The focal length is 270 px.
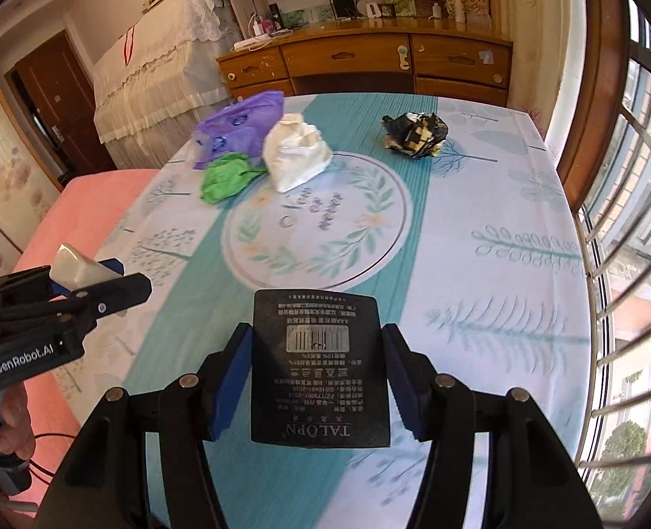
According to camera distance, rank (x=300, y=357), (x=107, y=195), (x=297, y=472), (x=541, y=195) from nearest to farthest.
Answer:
(x=300, y=357)
(x=297, y=472)
(x=541, y=195)
(x=107, y=195)

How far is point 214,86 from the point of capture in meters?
1.039

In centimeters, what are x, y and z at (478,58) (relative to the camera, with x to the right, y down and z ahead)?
(49.9, -65.2, 57.0)

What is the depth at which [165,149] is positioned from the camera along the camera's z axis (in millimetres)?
1366

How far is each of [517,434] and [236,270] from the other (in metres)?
0.256

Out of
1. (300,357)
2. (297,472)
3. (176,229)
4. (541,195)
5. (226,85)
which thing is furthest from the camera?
(226,85)

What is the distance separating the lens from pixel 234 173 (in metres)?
0.302

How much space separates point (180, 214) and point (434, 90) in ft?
2.939

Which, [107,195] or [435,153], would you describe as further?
[107,195]

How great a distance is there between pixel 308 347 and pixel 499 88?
39.33 inches

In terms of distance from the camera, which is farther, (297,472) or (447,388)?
(297,472)

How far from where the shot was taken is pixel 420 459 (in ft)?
0.457

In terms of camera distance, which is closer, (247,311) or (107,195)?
(247,311)

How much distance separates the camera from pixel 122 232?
0.358 metres

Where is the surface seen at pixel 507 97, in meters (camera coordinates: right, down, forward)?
(0.627, -0.558, 0.625)

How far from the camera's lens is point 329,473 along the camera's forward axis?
146mm

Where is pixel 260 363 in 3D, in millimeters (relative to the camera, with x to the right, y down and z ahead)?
(-28, 43, 109)

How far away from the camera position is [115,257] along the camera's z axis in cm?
32.5

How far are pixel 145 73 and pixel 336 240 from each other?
5.453 ft

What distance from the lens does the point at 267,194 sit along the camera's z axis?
0.313 metres

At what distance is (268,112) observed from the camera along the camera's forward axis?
325 mm

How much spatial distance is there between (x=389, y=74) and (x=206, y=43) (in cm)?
91.5

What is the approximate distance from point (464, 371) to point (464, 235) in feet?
0.406
